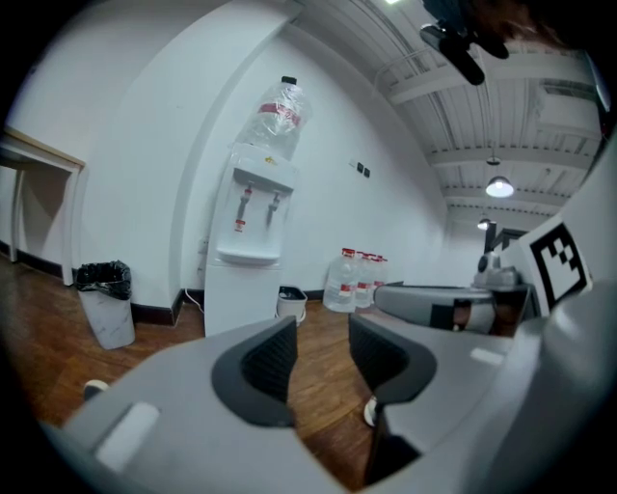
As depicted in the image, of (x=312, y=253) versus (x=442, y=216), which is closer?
(x=312, y=253)

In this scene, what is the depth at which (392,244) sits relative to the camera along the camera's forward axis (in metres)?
1.91

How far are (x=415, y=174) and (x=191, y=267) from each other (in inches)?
132.45

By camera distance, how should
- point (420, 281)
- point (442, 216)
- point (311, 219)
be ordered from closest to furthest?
point (311, 219), point (420, 281), point (442, 216)

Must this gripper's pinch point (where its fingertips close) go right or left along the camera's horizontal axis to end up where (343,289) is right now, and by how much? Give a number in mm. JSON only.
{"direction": "right", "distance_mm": 232}

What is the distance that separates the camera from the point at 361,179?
1394 millimetres

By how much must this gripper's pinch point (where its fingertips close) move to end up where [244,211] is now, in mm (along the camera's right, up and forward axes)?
(-257, 173, 383)

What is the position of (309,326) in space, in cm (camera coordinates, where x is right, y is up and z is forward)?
(-1.7, -50.9, 82.6)

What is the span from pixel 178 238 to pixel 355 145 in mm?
1669

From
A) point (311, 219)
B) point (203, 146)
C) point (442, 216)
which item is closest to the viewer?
point (203, 146)

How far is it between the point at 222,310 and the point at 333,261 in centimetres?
93.7

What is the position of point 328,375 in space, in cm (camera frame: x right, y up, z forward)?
(6.6, -55.3, 48.4)

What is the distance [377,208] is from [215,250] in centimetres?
166.3

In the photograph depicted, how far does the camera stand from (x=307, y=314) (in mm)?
960

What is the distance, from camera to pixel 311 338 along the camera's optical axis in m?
0.72

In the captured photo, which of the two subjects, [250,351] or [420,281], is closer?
[250,351]

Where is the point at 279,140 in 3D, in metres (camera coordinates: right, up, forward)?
(-0.142, 0.442, 0.528)

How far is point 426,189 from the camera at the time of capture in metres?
2.59

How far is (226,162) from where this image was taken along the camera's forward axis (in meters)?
0.72

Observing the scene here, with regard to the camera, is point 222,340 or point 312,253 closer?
point 222,340

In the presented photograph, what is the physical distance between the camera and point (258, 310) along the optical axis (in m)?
0.55

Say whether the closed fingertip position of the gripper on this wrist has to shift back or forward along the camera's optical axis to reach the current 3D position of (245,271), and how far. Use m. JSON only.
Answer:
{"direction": "forward", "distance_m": 0.387}

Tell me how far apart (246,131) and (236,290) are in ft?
2.11

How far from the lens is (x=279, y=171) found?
50.8 cm

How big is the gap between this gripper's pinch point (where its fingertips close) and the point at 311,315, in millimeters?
967

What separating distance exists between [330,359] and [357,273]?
0.69 metres

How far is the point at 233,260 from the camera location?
45.8 cm
